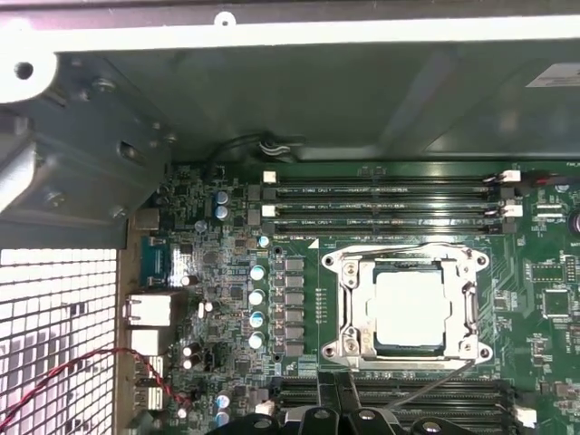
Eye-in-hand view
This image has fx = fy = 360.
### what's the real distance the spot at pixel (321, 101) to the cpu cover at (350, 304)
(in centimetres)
About 12.3 centimetres

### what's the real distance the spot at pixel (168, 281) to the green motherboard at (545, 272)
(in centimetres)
About 23.6 centimetres

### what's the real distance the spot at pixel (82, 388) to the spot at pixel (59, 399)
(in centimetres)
About 1.6 centimetres

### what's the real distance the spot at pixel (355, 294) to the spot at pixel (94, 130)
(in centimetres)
About 16.1 centimetres

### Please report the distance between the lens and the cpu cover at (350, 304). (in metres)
About 0.218 metres

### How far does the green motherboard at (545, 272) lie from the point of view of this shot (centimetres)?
About 21.9 centimetres

